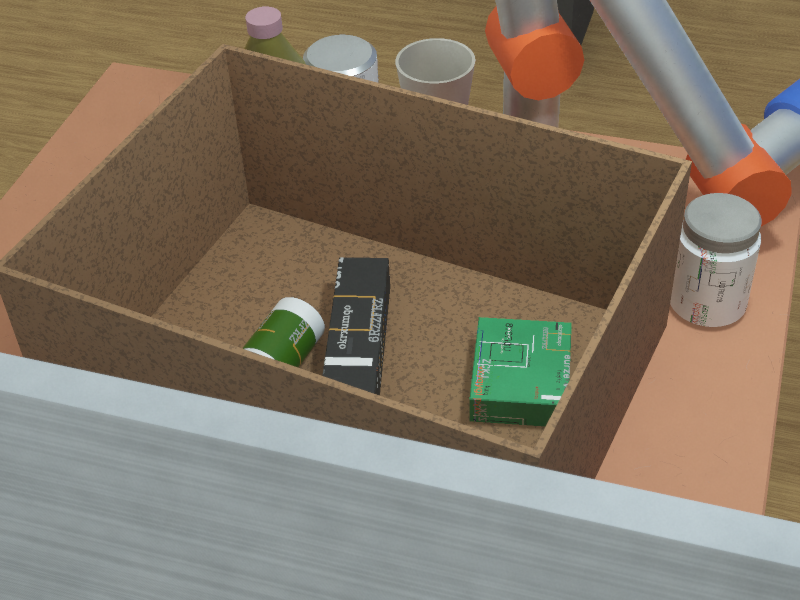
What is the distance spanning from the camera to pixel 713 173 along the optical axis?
3.412ft

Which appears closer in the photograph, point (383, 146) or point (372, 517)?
point (372, 517)

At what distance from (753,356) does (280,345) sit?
375mm

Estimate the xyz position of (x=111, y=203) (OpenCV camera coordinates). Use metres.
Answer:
(-0.219, -0.073, 0.965)

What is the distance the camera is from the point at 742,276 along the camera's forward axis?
0.993 meters

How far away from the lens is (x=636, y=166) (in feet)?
3.080

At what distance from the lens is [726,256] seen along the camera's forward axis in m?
0.977

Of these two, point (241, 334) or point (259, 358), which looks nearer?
point (259, 358)

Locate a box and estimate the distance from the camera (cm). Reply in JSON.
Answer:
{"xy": [519, 370], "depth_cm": 96.9}

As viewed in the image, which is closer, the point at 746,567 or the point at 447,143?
the point at 746,567

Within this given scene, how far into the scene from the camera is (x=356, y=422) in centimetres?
79.0

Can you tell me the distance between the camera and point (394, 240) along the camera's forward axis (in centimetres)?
111.1

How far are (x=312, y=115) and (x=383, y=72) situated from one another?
1.527 m

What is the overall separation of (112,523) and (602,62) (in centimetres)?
210.6

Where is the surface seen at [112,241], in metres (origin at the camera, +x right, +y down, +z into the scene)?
(-0.222, -0.045, 0.981)

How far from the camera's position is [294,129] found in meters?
1.076

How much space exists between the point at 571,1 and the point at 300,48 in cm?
58.4

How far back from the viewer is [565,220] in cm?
100.5
